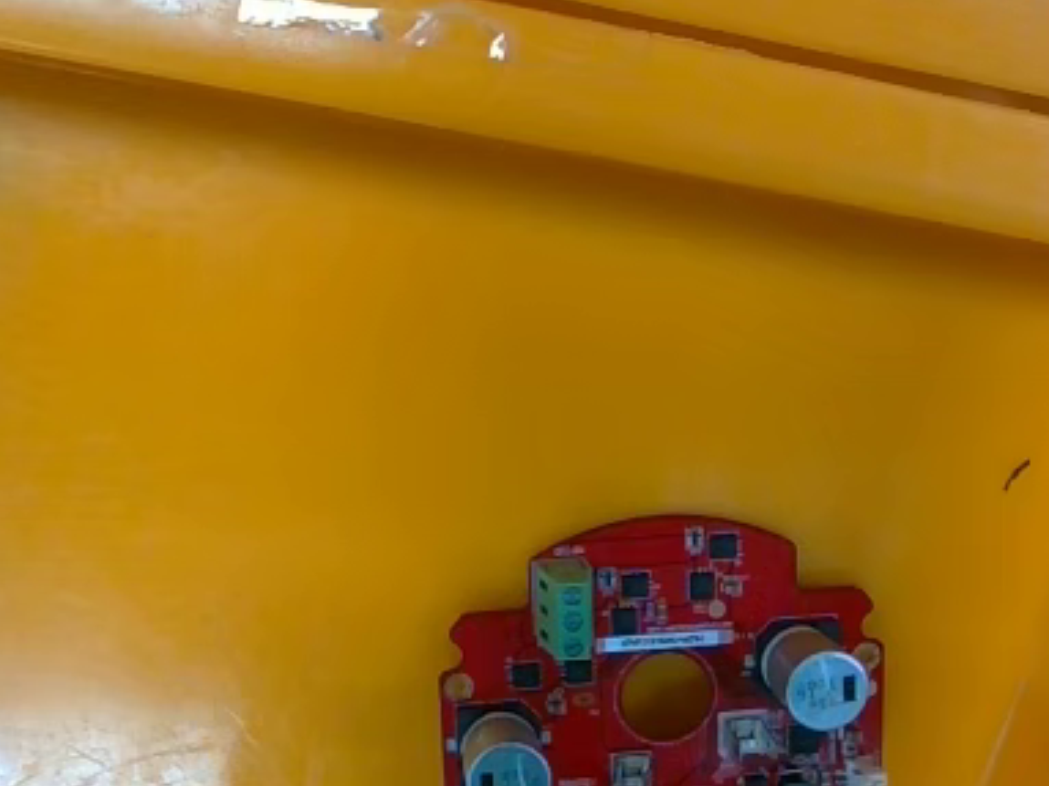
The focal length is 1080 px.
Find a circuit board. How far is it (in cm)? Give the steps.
Position in the image: (639, 696)
Edge pixels: (442, 731), (880, 722)
Size in pixels = √((880 - 442)² + (731 - 722)²) = 438 px
True size ≈ 9.2 cm
Depth = focal length × true size / size in pixels = 1080 × 9.2 / 438 = 22.7 cm
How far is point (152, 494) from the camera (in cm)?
20.6
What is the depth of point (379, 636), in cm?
21.8
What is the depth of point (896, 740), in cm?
23.3
